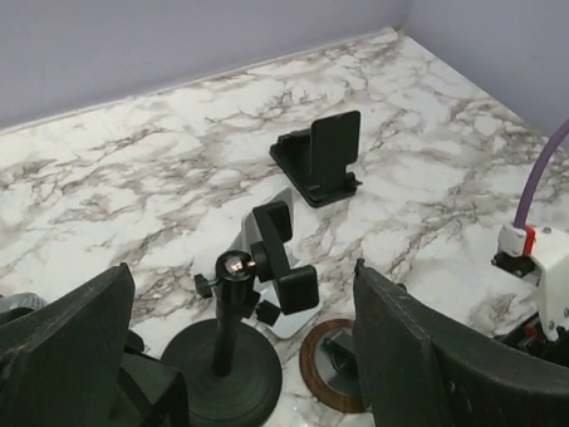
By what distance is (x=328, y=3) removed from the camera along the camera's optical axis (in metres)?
0.812

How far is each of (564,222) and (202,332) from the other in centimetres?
49.6

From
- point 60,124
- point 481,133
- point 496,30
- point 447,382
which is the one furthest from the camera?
point 496,30

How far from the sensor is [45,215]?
534mm

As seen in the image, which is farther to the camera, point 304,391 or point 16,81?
point 16,81

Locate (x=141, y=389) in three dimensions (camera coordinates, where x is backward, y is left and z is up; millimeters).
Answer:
(-228, 68, -83)

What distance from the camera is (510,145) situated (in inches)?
29.67

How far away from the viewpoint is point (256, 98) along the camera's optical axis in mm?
731

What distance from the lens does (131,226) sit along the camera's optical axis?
54.2cm

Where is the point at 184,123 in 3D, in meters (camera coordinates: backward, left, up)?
(-0.669, 0.138, 0.123)

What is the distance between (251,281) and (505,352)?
0.797ft

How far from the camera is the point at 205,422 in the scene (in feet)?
1.328

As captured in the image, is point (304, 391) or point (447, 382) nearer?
point (447, 382)

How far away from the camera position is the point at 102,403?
12.1cm

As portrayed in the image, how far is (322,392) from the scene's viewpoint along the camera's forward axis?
0.446 metres

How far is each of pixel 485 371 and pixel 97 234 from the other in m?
0.512

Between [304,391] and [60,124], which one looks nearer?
[304,391]

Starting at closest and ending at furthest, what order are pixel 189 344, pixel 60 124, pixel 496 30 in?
pixel 189 344 → pixel 60 124 → pixel 496 30

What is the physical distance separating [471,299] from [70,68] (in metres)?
0.559

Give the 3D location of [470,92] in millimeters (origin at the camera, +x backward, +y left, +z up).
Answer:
(-834, -310, 202)

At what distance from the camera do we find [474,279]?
57.1 cm

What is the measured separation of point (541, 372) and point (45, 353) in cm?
8.4

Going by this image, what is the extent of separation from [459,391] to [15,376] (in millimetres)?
70
